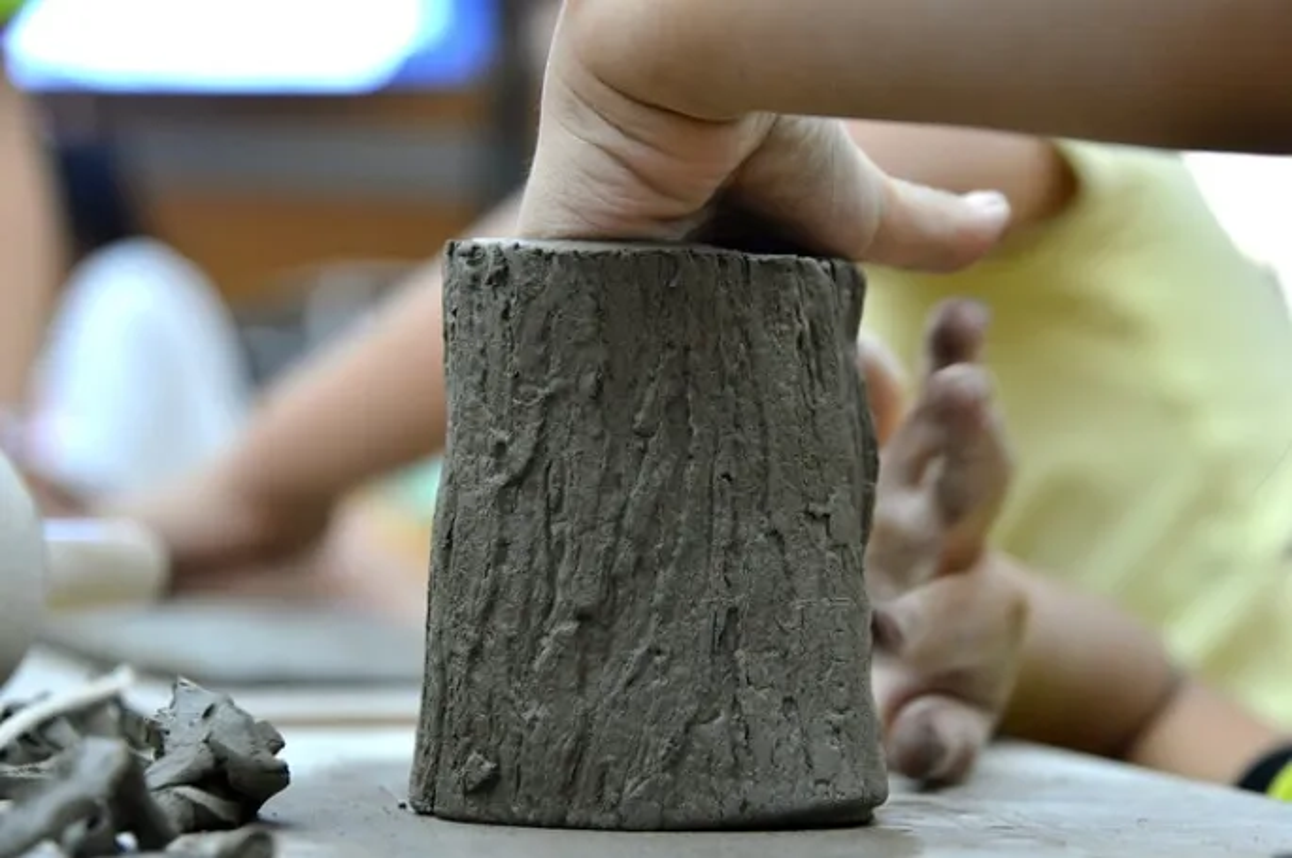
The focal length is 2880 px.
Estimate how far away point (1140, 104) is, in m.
0.567
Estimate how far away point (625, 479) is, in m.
0.615
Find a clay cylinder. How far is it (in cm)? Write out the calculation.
Pixel: (649, 542)
Edges: (649, 247), (649, 825)
Size in the image = 825 − 247 = 578 px
Physical size ≈ 12.4 cm
Distance = focal length × physical size ÷ size in the image = 2880 × 12.4 ÷ 578 = 61.8 cm
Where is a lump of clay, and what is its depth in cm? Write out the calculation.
Pixel: (214, 760)
Edges: (174, 687), (249, 821)
Size in the image = √((249 − 174)² + (821 − 687)²) = 154 px
Physical size ≈ 3.3 cm
Distance = focal length × physical size ÷ size in the image = 2880 × 3.3 ÷ 154 = 61.7 cm
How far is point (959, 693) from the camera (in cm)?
76.0
